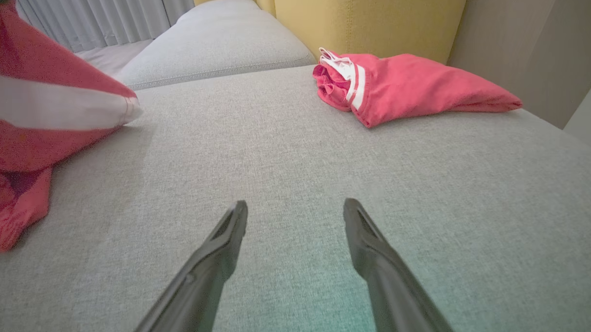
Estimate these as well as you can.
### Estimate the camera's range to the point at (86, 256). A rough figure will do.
Approx. 6 in

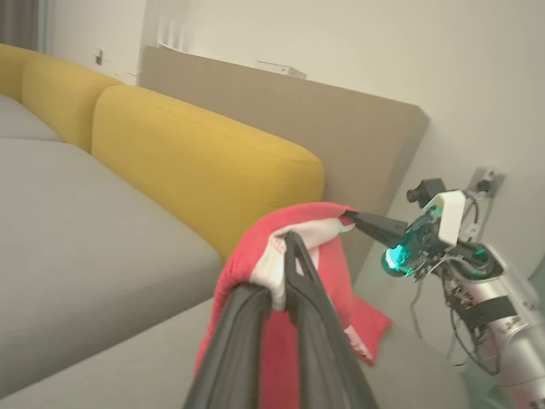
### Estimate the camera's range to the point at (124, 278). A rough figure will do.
Approx. 23 in

